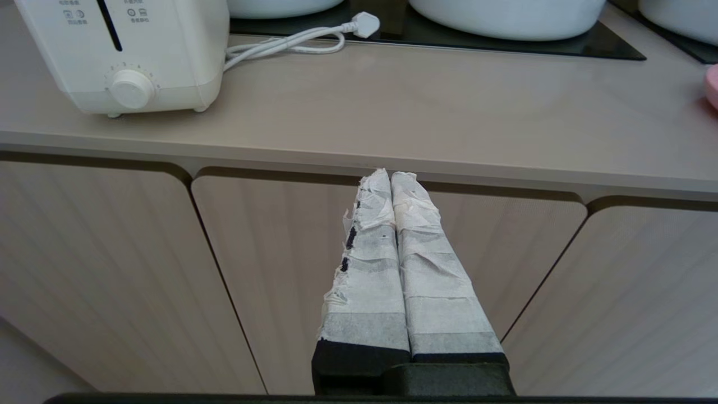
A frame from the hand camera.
1. Depth to point (163, 92), please. No need to be exact.
319 mm
2. what is distance of the cabinet doors near (280, 280) to the camera
No need to be exact.
474 mm
3. Point (266, 252) is less than 700 mm from camera, true?
Yep
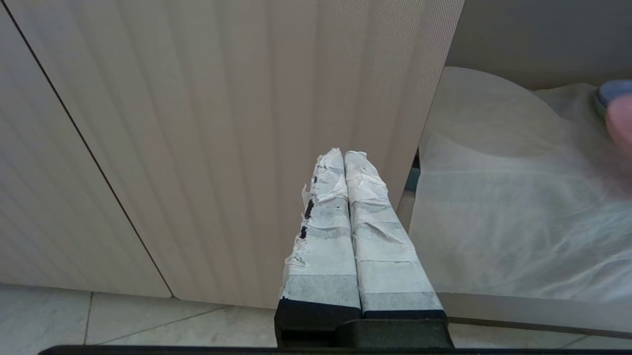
4. Depth to the ribbed cabinet door near (222, 148), please. No need to be exact.
383 mm
5. what is distance of point (98, 183) to the camera
No need to be exact.
440 mm
6. Point (196, 145) is less than 940 mm from camera, true?
Yep
